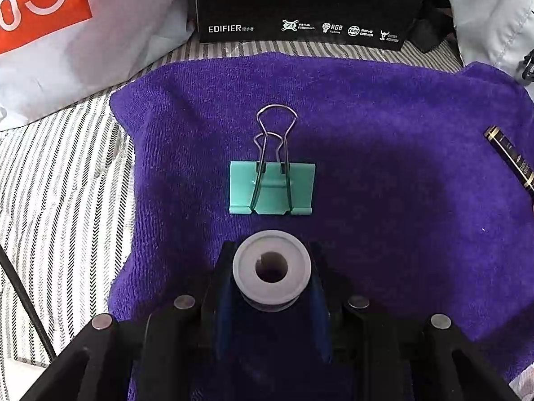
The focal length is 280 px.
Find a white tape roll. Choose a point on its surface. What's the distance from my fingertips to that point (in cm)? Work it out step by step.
Where the fingertips would meet: pixel (269, 250), depth ~ 13.1 cm
White tape roll: pixel (270, 265), depth ~ 10.4 cm
Ahead = object depth - fingertip depth = 10.4 - 13.1 = -2.7 cm
Right of the fingertips ~ 0.0 cm
Down from the fingertips ~ -0.1 cm
Distance = sqrt(ahead**2 + right**2 + down**2) = sqrt((-2.7)**2 + 0.0**2 + (-0.1)**2) = 2.7 cm
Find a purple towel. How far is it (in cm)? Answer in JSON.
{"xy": [420, 212], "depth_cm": 14.6}
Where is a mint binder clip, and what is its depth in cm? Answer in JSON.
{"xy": [280, 188], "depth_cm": 13.3}
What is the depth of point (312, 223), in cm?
13.8
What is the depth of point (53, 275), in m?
0.113
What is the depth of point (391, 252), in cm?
13.3
